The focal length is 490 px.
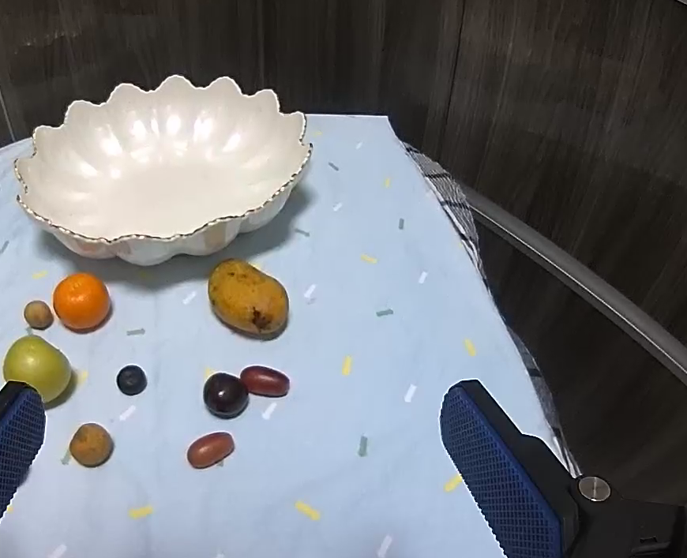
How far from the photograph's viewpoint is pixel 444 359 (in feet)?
1.146

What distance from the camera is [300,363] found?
34.0 cm

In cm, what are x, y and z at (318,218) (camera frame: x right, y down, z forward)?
(-2.3, -5.6, 45.0)

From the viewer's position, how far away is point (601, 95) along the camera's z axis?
40.0cm

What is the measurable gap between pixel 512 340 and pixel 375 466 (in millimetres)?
147

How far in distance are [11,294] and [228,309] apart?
7.77 inches

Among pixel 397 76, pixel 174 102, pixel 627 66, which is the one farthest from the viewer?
pixel 397 76

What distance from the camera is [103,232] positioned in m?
0.401

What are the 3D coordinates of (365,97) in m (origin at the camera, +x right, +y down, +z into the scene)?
(0.037, -0.250, 0.647)

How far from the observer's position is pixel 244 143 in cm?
50.0

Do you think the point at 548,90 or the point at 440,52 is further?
the point at 440,52

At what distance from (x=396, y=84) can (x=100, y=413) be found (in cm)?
51.2

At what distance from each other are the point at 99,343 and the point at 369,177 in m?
0.312

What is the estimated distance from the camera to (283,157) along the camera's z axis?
46.0 cm

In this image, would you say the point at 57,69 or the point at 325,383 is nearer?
the point at 325,383

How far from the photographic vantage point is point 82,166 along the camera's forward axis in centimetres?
44.9

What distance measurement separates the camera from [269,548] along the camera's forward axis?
24.5 cm
